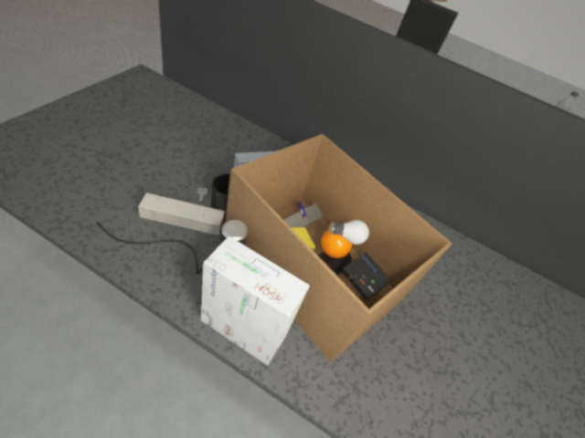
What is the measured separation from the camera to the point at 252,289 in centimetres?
57.4

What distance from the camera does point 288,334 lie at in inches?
30.13

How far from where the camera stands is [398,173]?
3.908ft

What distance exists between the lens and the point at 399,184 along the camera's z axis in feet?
3.979

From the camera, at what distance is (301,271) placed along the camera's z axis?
2.253 ft

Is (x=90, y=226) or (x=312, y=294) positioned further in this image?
(x=90, y=226)

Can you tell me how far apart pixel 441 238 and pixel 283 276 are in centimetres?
34.0

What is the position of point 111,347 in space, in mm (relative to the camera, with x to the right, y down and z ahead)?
(-661, 470, 1347)

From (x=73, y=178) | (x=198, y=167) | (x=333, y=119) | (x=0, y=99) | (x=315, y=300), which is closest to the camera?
(x=315, y=300)

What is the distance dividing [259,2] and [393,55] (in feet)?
1.402

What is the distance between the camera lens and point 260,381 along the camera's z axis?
694 mm

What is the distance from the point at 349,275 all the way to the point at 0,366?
4.082 ft

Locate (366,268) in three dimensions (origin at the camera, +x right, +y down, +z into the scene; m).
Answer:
(0.165, 0.111, 0.816)

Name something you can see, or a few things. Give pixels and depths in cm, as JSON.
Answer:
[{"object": "bulb", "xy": [350, 231], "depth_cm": 75.5}, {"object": "box", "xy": [249, 298], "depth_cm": 58.5}]

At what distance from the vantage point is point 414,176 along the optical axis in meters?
1.168

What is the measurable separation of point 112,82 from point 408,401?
124.0 cm

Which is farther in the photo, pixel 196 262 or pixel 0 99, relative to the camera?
pixel 0 99

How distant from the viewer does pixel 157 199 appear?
0.875m
